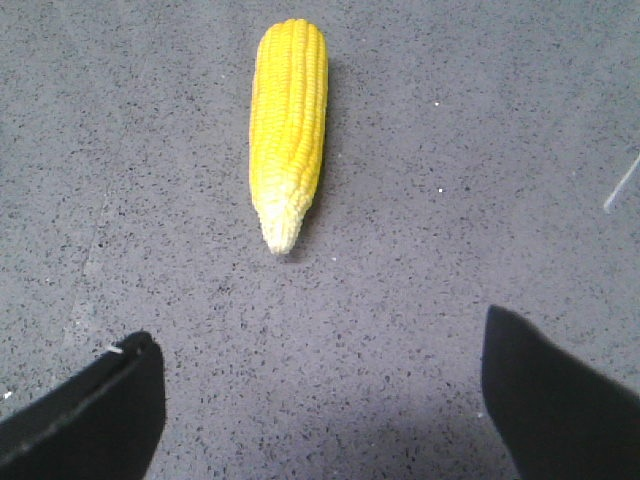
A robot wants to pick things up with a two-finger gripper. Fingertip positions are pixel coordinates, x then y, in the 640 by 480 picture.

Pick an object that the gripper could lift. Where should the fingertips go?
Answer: [[237, 141], [342, 141]]

